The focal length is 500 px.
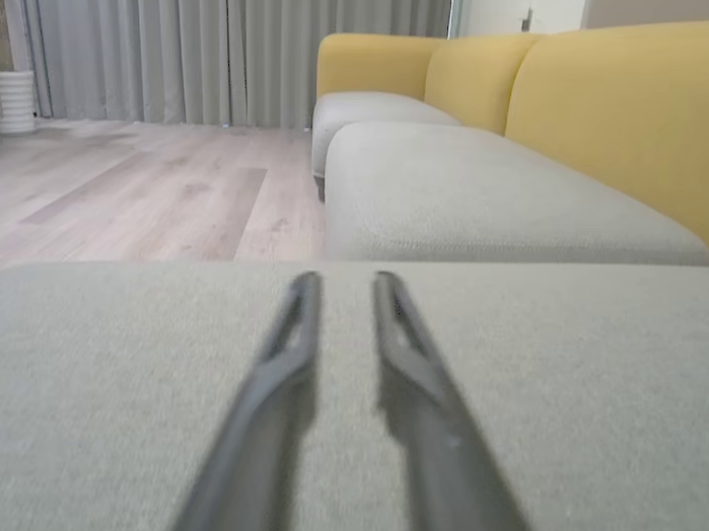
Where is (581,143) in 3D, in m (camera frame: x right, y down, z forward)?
(0.546, -0.295, 1.184)

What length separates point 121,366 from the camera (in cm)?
30.8

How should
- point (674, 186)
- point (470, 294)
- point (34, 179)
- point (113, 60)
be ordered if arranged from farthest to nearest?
1. point (113, 60)
2. point (34, 179)
3. point (674, 186)
4. point (470, 294)

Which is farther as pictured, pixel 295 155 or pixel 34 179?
pixel 295 155

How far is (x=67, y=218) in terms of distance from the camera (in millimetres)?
1592

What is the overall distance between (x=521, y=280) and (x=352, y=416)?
260mm

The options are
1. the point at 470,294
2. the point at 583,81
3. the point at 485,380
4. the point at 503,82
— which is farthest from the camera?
the point at 503,82

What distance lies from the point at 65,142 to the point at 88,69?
962 millimetres

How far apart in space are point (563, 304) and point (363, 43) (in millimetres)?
2610

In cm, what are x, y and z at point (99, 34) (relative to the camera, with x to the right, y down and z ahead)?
(-174.2, -158.2, 325.7)

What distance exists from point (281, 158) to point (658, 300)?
7.745 ft

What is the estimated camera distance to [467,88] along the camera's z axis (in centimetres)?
198.2

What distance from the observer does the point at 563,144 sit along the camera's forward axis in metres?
1.273

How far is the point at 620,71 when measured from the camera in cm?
105.9

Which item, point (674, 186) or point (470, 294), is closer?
point (470, 294)

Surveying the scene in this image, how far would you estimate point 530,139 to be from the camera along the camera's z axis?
147.2 cm

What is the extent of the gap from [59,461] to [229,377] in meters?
0.096

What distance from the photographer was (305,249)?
146.5cm

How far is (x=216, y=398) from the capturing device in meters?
0.282

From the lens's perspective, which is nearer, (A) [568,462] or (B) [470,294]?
(A) [568,462]

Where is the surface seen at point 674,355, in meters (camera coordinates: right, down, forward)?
(0.222, 0.062, 0.346)

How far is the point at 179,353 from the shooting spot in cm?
32.2

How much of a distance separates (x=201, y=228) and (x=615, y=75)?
3.994 feet
